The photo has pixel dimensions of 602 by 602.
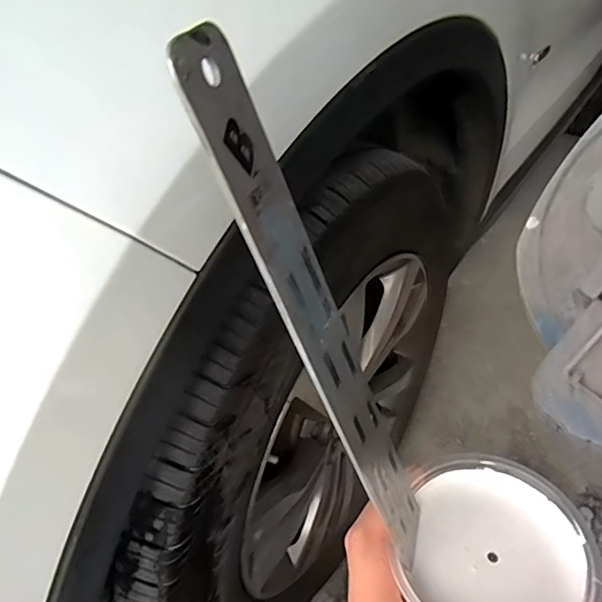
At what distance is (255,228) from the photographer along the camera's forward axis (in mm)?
139

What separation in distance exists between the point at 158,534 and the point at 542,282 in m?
0.373

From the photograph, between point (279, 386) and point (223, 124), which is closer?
point (223, 124)

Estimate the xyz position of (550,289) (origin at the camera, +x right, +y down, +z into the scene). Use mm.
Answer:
(92, -4, 196)

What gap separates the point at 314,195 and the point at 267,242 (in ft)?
1.194

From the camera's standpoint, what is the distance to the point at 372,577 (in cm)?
21.3

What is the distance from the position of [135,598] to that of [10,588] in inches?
8.60

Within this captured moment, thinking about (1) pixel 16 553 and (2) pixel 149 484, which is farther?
(2) pixel 149 484

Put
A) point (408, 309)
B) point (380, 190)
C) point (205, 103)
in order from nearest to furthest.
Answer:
point (205, 103) < point (380, 190) < point (408, 309)

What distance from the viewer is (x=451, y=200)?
896 millimetres

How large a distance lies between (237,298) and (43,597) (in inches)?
9.30

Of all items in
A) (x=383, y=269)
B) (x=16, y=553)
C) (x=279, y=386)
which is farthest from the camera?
(x=383, y=269)

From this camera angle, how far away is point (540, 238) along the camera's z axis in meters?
0.194

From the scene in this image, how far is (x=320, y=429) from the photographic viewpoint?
0.693 metres

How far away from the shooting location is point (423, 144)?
84.2 centimetres

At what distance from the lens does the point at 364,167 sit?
561mm

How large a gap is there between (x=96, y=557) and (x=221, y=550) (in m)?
0.180

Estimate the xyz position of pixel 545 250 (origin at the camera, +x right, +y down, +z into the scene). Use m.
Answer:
(0.090, -0.019, 0.195)

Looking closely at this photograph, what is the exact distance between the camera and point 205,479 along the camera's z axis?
431 millimetres

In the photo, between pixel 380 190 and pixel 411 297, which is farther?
pixel 411 297

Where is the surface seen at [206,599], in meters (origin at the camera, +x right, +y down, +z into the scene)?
(-0.086, 0.274, 0.487)

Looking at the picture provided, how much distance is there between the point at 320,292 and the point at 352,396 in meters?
0.041

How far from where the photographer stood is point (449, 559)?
231 mm
